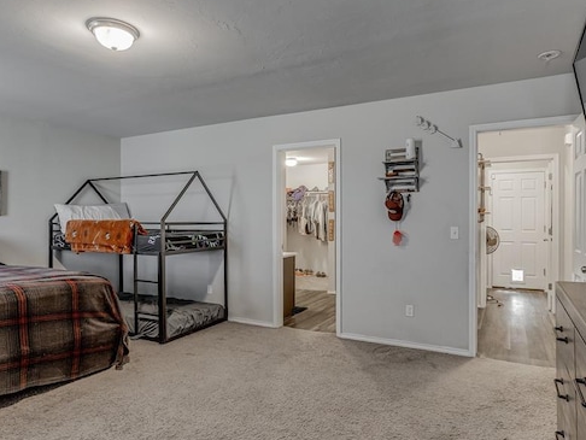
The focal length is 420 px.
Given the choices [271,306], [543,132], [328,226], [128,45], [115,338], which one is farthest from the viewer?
[328,226]

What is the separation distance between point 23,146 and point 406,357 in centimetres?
450

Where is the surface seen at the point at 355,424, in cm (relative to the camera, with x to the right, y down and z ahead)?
(35, 118, 245)

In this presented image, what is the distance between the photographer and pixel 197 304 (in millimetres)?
4799

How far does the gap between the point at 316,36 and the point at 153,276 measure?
395 centimetres

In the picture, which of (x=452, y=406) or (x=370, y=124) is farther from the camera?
(x=370, y=124)

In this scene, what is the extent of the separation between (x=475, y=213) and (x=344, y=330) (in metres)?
1.64

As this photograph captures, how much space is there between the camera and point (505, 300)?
6209mm

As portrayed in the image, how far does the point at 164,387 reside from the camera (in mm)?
2877

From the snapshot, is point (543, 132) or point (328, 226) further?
point (328, 226)

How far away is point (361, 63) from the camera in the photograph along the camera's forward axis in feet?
9.90

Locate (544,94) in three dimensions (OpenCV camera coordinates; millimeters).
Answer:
(1982, -996, 3436)

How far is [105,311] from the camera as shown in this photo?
10.4 ft

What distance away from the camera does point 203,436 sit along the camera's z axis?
226 centimetres

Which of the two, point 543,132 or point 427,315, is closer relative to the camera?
point 427,315

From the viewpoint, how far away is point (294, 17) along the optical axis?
2.30 meters

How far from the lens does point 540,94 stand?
3446 millimetres

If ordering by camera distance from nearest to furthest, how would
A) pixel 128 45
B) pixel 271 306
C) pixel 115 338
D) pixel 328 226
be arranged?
pixel 128 45 < pixel 115 338 < pixel 271 306 < pixel 328 226

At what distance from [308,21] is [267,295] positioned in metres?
3.07

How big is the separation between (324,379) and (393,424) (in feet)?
2.43

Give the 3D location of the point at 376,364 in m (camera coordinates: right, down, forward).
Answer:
(0.67, 1.17, 3.45)

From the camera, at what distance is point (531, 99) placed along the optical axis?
3.48 meters

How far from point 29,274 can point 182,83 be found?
1.94 m
